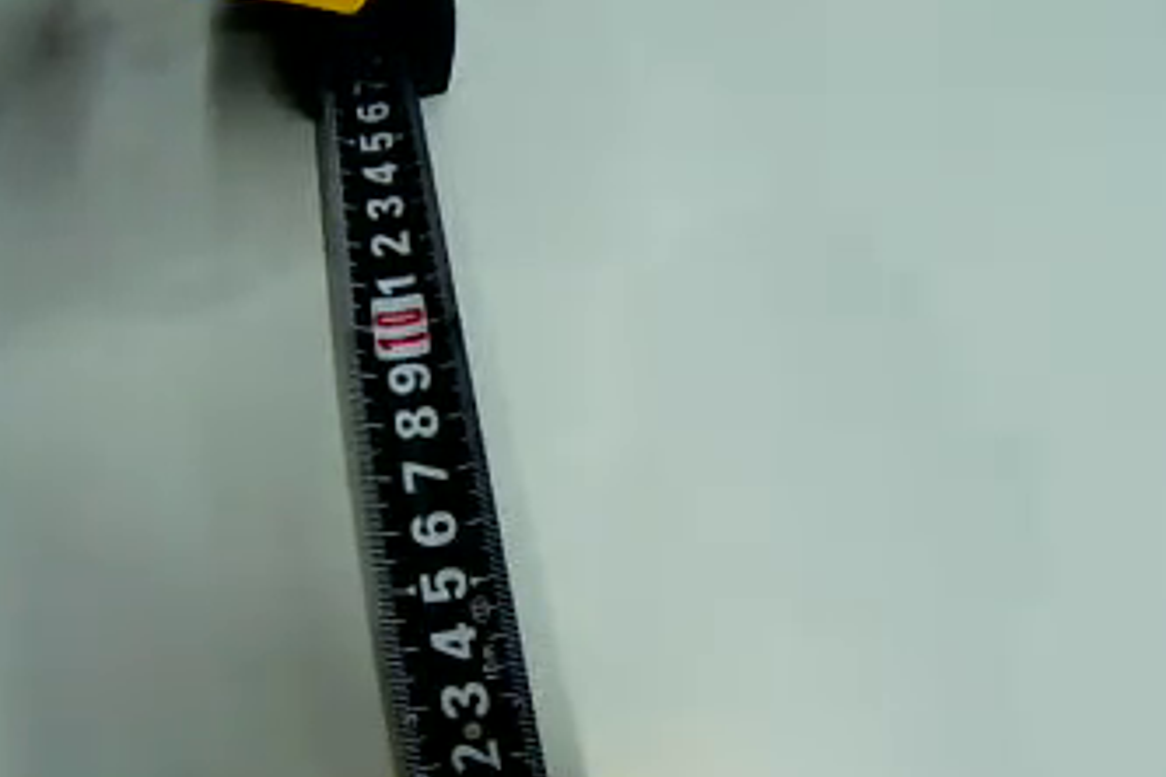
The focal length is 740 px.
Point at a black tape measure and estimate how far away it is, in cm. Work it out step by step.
Position in the image: (446, 638)
Opposite edges: (353, 479), (484, 455)
Size in pixels = sqrt((484 - 353)^2 + (479 - 455)^2) = 133 px
Physical size: about 2.3 cm
Depth = focal length * physical size / size in pixels = 740 * 2.3 / 133 = 12.8 cm
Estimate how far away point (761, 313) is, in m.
0.152
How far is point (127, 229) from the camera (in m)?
0.164
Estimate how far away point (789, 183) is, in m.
0.161
